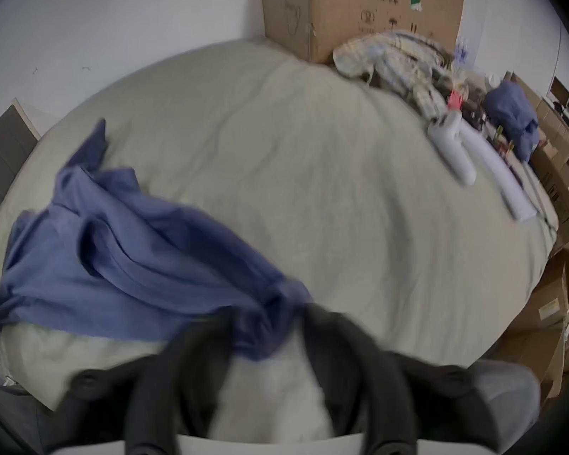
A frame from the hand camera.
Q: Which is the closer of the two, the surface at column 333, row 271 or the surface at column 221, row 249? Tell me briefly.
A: Should be the surface at column 333, row 271.
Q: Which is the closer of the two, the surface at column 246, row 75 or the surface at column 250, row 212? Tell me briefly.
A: Should be the surface at column 250, row 212.
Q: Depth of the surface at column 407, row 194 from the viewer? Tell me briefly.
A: Roughly 184 mm.
